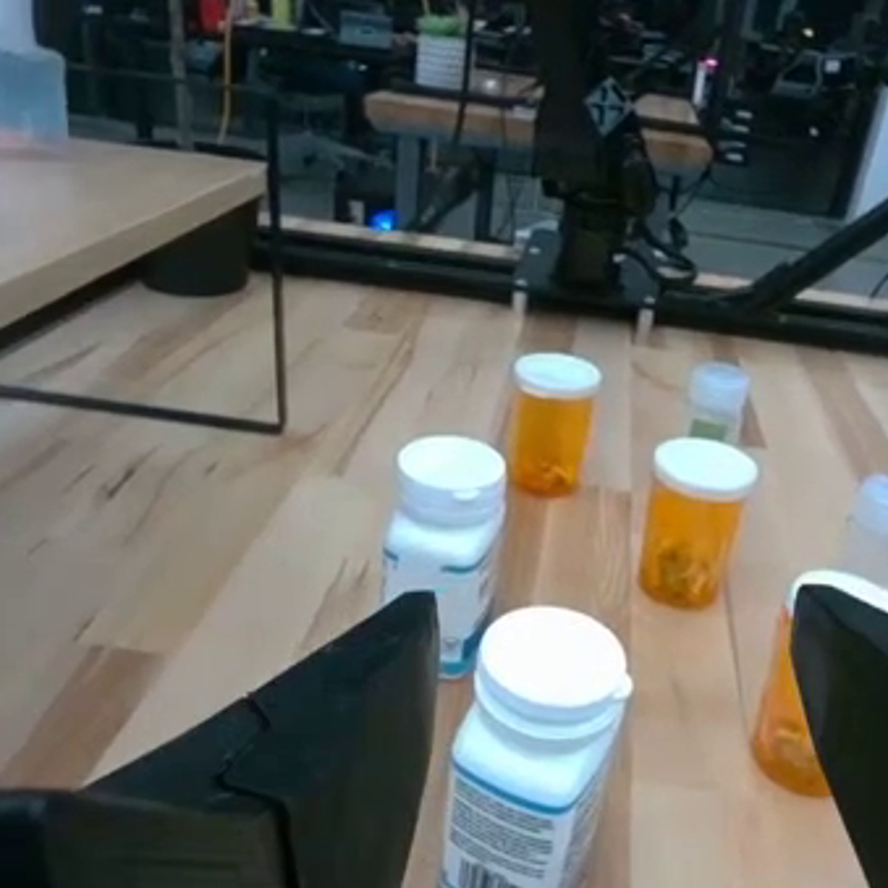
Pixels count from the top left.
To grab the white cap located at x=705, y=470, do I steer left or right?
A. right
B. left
A. right
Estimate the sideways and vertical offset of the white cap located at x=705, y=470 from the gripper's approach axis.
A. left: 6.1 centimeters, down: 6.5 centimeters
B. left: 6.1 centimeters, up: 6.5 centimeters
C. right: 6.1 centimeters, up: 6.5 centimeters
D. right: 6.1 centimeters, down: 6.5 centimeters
D. right: 6.1 centimeters, down: 6.5 centimeters
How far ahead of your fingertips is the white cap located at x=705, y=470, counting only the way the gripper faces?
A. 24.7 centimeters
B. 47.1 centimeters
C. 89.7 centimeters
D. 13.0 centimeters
A. 24.7 centimeters
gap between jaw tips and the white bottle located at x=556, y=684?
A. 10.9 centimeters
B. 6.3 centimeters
A. 10.9 centimeters
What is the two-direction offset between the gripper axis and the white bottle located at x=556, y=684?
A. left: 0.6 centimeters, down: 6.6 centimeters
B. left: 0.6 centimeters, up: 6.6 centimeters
A. left: 0.6 centimeters, down: 6.6 centimeters
